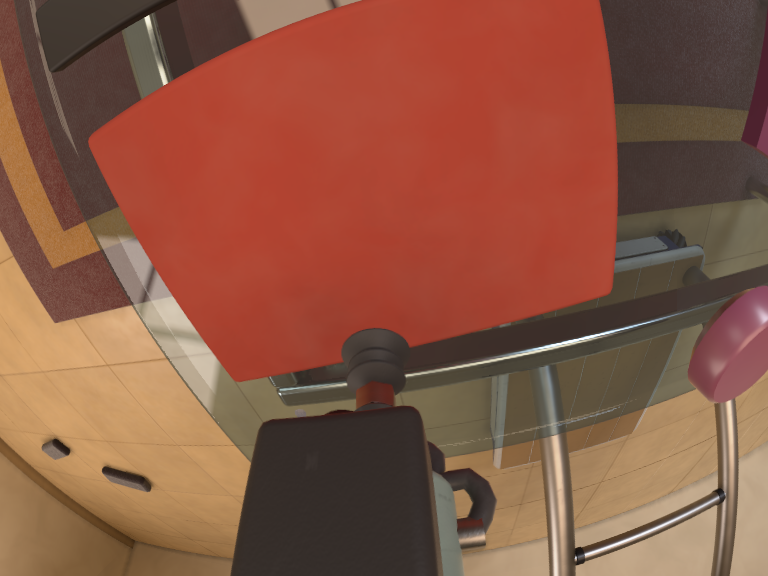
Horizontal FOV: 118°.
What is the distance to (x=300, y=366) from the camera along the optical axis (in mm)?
246

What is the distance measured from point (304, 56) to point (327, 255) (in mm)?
102

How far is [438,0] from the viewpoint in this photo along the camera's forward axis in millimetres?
126

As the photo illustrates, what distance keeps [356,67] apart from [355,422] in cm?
14.5

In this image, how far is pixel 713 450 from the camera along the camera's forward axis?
63.65 inches

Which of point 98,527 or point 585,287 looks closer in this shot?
point 585,287

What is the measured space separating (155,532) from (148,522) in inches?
10.91

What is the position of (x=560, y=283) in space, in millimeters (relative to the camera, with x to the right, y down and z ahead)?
(108, -3, 212)

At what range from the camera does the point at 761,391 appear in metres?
1.274

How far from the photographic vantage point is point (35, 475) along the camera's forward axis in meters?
1.651

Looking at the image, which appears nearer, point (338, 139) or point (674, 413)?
point (338, 139)

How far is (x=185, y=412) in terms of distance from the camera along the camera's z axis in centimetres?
107.3

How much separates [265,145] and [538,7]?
0.472 ft

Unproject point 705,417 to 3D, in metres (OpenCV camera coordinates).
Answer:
(1.617, 0.651, 1.305)

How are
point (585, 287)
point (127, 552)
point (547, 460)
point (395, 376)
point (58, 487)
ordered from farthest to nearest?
point (127, 552), point (58, 487), point (547, 460), point (585, 287), point (395, 376)

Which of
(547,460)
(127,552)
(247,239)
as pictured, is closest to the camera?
(247,239)

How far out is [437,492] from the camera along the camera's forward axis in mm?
76

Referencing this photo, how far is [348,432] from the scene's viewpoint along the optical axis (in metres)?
0.061

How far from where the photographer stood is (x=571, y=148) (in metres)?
0.164

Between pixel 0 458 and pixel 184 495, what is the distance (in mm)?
1658

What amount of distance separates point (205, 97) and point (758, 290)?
19.05 inches

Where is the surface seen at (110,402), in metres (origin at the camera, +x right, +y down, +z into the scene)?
(-1.001, 0.419, 1.067)

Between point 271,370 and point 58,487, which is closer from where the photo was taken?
point 271,370
